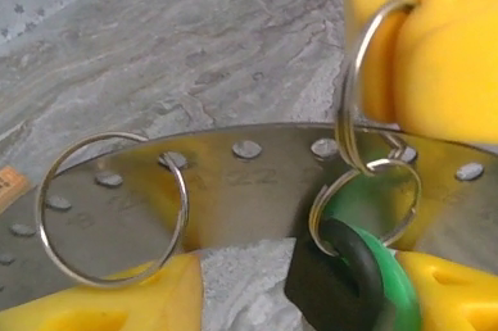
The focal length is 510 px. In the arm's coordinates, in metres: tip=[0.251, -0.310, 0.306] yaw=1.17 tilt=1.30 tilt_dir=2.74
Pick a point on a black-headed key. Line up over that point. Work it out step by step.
Black-headed key: pixel (340, 285)
Spot straight below the gripper: (295, 282)
Error right in the image ≈ 0.007 m
Error up in the image ≈ -0.007 m
Image right, in the arm's axes = (cos(yaw), sin(yaw)) = (cos(1.17), sin(1.17)) = (0.390, 0.921)
Image up, in the arm's axes = (-sin(yaw), cos(yaw)) = (-0.921, 0.390)
Move = error right × image right + error up × image up = 0.007 × (0.390, 0.921) + (-0.007) × (-0.921, 0.390) = (0.009, 0.004) m
Target = tip + move = (0.251, -0.310) + (0.009, 0.004) = (0.260, -0.306) m
Distance to move = √(0.009² + 0.004²) = 0.010 m
Lined up before moving (within 0.02 m)? 0.010 < 0.02, so yes
